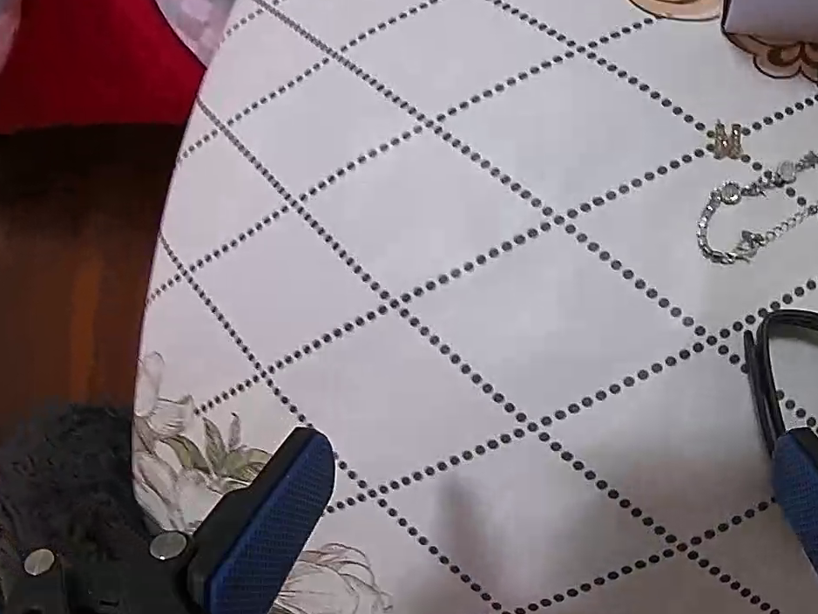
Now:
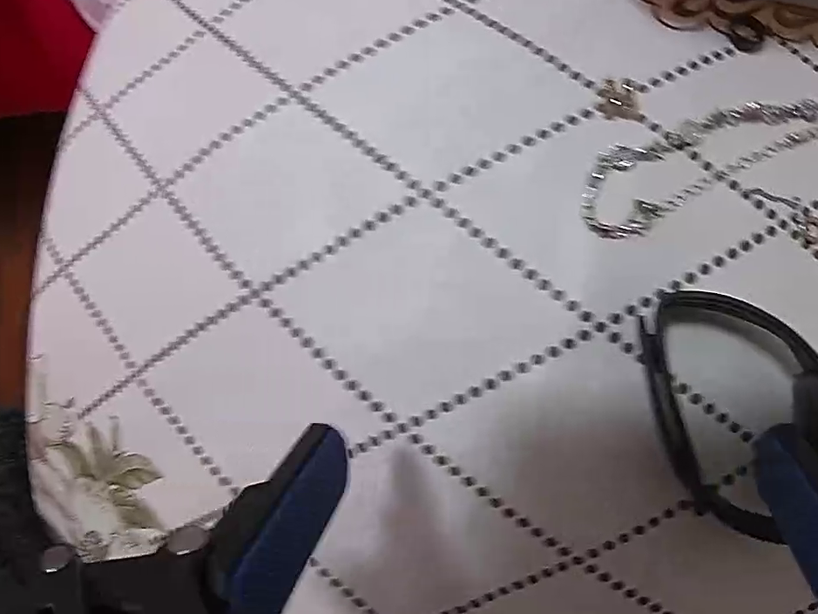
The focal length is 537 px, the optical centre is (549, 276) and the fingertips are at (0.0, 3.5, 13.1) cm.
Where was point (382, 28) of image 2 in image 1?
[512, 67]
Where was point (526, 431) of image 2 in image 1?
[643, 431]
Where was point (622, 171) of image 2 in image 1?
[730, 204]
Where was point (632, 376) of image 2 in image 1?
[738, 384]
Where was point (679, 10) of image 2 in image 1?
[774, 60]
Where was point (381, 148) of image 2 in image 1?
[515, 178]
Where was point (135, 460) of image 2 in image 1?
[254, 455]
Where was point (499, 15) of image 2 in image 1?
[617, 60]
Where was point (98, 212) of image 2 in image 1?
[224, 222]
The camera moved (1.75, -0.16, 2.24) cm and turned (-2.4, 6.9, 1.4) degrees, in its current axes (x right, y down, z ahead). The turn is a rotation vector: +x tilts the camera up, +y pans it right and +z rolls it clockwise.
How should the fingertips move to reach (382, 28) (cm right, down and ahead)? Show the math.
In image 1: (512, 67)
Lens distortion: too large to triangulate
Estimated depth ≈ 16.3 cm
Right of the camera ≈ -5.7 cm
Down from the camera ≈ -8.5 cm
From the fingertips = (right, down, depth) − fingertips = (-5.7, -8.5, 16.3) − (0.0, 3.5, 13.1) = (-5.7, -12.0, 3.2) cm
Between the fingers? no
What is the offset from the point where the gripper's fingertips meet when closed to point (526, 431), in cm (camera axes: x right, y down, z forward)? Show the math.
In image 1: (643, 431)
Lens distortion: too large to triangulate
Estimated depth ≈ 14.5 cm
Right of the camera = (x − centre x) × depth / focal length = (526 − 549) × 14.5 / 537 = -0.6 cm
Down from the camera = (y − centre y) × depth / focal length = (431 − 276) × 14.5 / 537 = 4.2 cm
From the fingertips = (right, down, depth) − fingertips = (-0.6, 4.2, 14.5) − (0.0, 3.5, 13.1) = (-0.6, 0.7, 1.4) cm
Between the fingers? maybe
